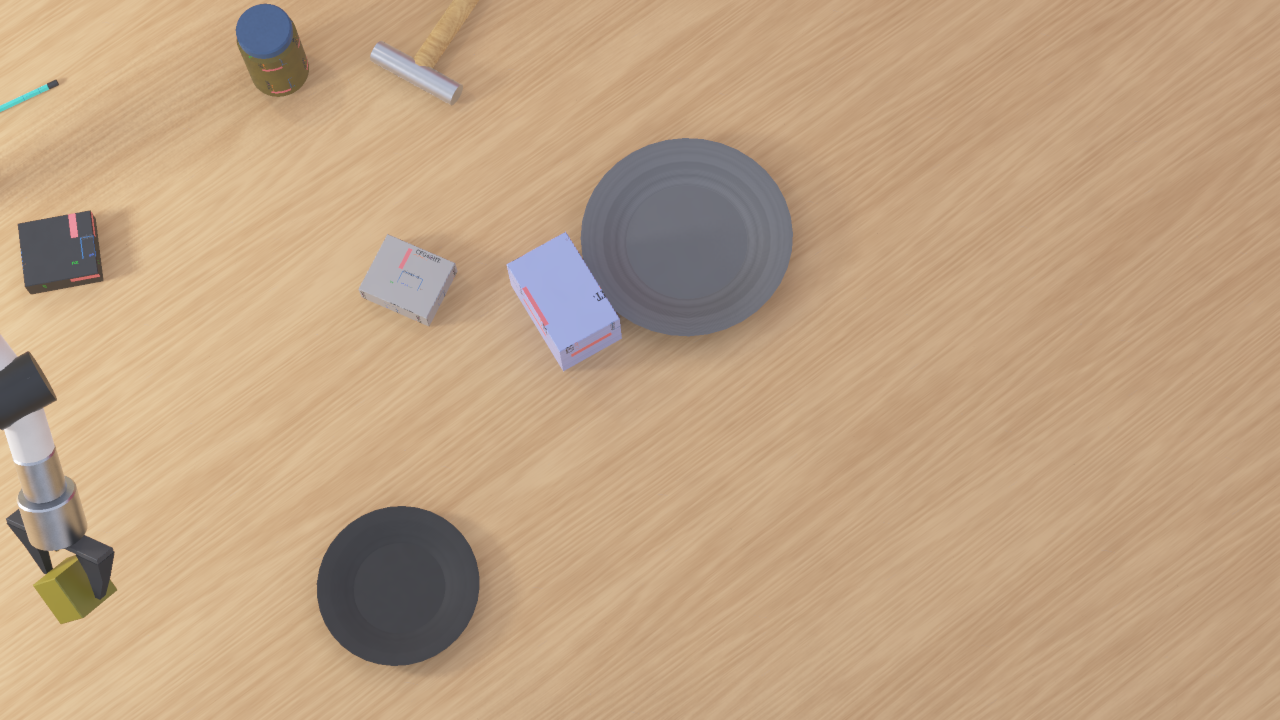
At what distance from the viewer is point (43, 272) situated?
2733 millimetres

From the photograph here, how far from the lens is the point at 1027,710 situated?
2576 millimetres

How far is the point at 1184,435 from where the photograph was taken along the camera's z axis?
8.743 ft

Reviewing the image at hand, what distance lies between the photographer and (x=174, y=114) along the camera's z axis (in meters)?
2.818

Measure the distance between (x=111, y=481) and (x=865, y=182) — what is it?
0.903 meters

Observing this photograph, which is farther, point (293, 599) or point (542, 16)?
point (542, 16)

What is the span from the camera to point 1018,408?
8.791ft

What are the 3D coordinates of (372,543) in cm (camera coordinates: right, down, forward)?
(-28.9, 19.8, 264.5)

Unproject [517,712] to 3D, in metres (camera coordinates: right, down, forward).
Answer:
(-0.130, 0.373, 2.590)

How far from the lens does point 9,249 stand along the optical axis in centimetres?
277.2

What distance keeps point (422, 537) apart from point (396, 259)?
316mm

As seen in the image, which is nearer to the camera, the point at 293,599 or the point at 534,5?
the point at 293,599

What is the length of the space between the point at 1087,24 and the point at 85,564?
1.290 meters

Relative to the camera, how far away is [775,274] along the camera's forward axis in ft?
8.908

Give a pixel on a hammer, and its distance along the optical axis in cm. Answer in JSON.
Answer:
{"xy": [428, 55], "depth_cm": 280.5}

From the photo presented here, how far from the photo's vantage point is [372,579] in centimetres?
263.6

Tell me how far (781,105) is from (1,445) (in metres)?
0.954
